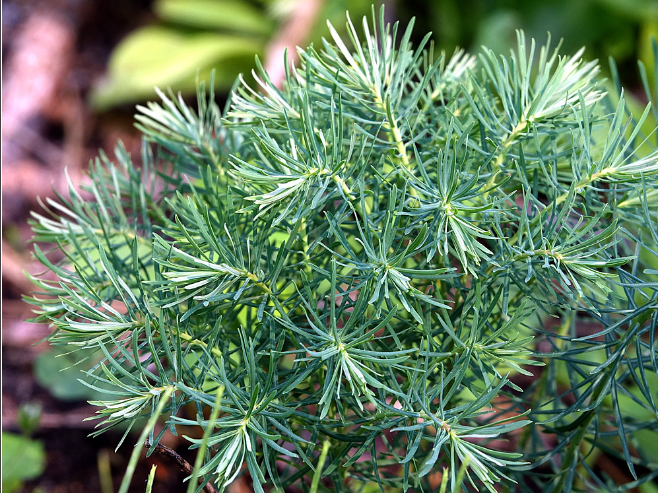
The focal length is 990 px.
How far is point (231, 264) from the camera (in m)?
0.21
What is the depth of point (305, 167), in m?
0.21
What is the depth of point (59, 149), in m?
0.50
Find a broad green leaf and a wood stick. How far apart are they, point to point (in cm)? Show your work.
Broad green leaf: pixel (171, 62), depth ~ 47.8 cm
Wood stick: pixel (306, 6), depth ~ 48.7 cm
Difference in the image plane ~ 7.0 cm
Depth difference = 48.7 - 47.8 = 0.9 cm
Distance = sqrt(difference in the image plane**2 + depth difference**2) = sqrt(7.0**2 + 0.9**2) = 7.1 cm
